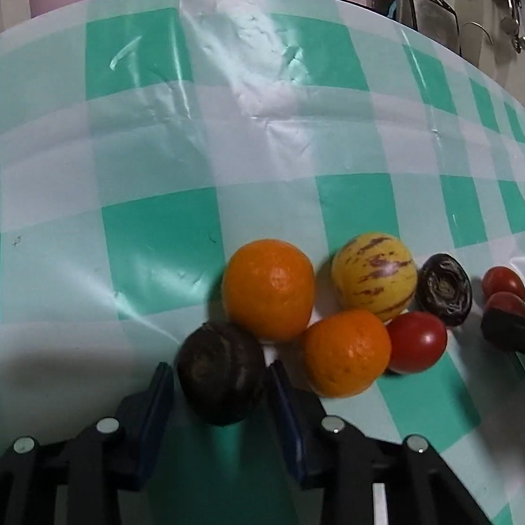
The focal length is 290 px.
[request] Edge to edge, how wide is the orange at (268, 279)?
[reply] 3.7 cm
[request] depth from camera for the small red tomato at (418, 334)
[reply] 10.7 cm
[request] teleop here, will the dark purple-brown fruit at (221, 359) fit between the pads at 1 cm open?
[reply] no
